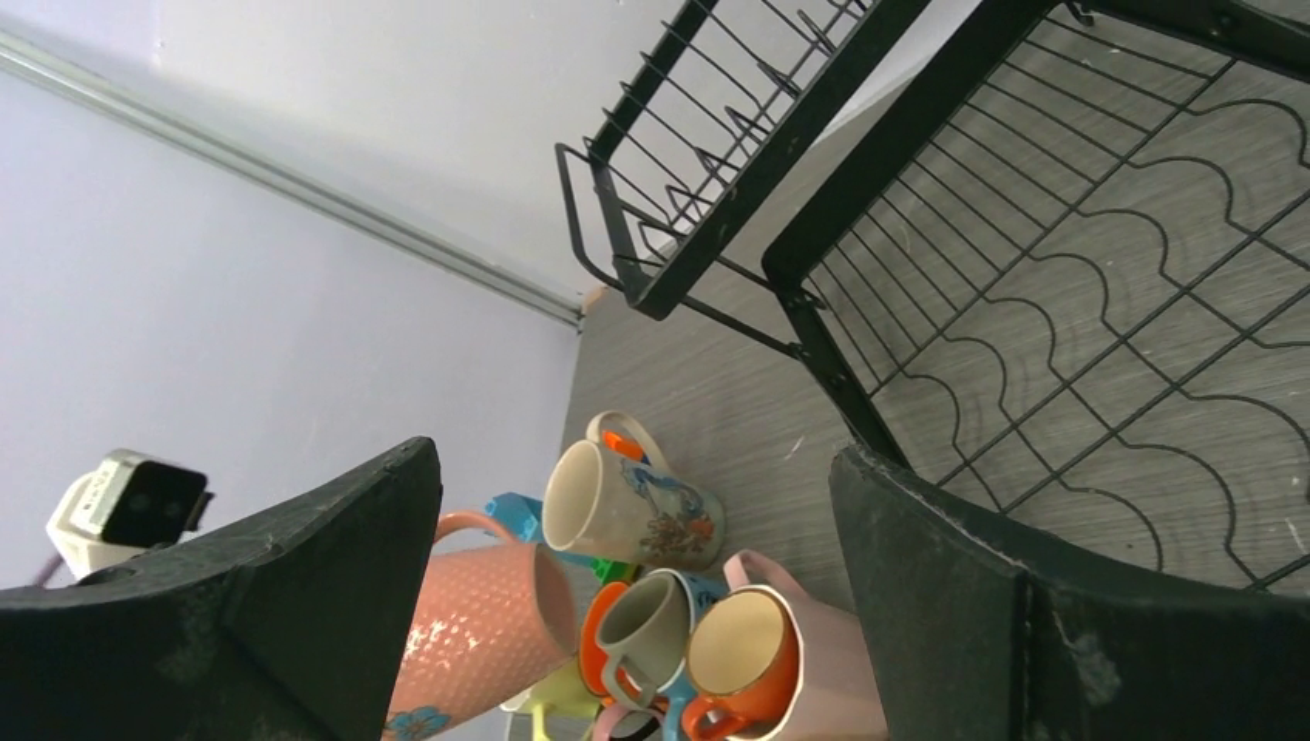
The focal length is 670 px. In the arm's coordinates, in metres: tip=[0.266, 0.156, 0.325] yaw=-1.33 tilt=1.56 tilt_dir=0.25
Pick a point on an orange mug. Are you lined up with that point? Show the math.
Orange mug: pixel (743, 649)
Where the gripper would land if lowered straight down: (1185, 676)
Error right in the picture: about -0.161 m
Error up in the picture: about 0.033 m
Picture right, in the arm's axes = (cos(yaw), sin(yaw)) = (cos(-1.33), sin(-1.33)) = (0.238, -0.971)
Picture up, in the arm's axes = (-sin(yaw), cos(yaw)) = (0.971, 0.238)
Move = error right * picture right + error up * picture up = -0.161 * (0.238, -0.971) + 0.033 * (0.971, 0.238) = (-0.006, 0.164) m
Target = tip + move = (0.266, 0.156) + (-0.006, 0.164) = (0.260, 0.320) m
Distance to move = sqrt((-0.006)^2 + 0.164^2) = 0.164 m
Lined up (within 0.02 m)? 0.164 >= 0.02, so no
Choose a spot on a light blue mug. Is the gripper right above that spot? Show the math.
Light blue mug: pixel (652, 618)
Where the gripper would land if lowered straight down: (1185, 676)
Error right in the picture: about -0.237 m
Error up in the picture: about 0.071 m
Picture right, in the arm's axes = (cos(yaw), sin(yaw)) = (cos(-1.33), sin(-1.33)) = (0.238, -0.971)
Picture up, in the arm's axes = (-sin(yaw), cos(yaw)) = (0.971, 0.238)
Move = error right * picture right + error up * picture up = -0.237 * (0.238, -0.971) + 0.071 * (0.971, 0.238) = (0.013, 0.247) m
Target = tip + move = (0.266, 0.156) + (0.013, 0.247) = (0.279, 0.403) m
Distance to move = sqrt(0.013^2 + 0.247^2) = 0.247 m
Lined up (within 0.02 m)? 0.247 >= 0.02, so no
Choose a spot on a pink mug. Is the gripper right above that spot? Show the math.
Pink mug: pixel (493, 636)
Where the gripper would land if lowered straight down: (1185, 676)
Error right in the picture: about -0.164 m
Error up in the picture: about 0.013 m
Picture right, in the arm's axes = (cos(yaw), sin(yaw)) = (cos(-1.33), sin(-1.33)) = (0.238, -0.971)
Picture up, in the arm's axes = (-sin(yaw), cos(yaw)) = (0.971, 0.238)
Move = error right * picture right + error up * picture up = -0.164 * (0.238, -0.971) + 0.013 * (0.971, 0.238) = (-0.026, 0.162) m
Target = tip + move = (0.266, 0.156) + (-0.026, 0.162) = (0.240, 0.318) m
Distance to move = sqrt((-0.026)^2 + 0.162^2) = 0.164 m
Lined up (within 0.02 m)? 0.164 >= 0.02, so no
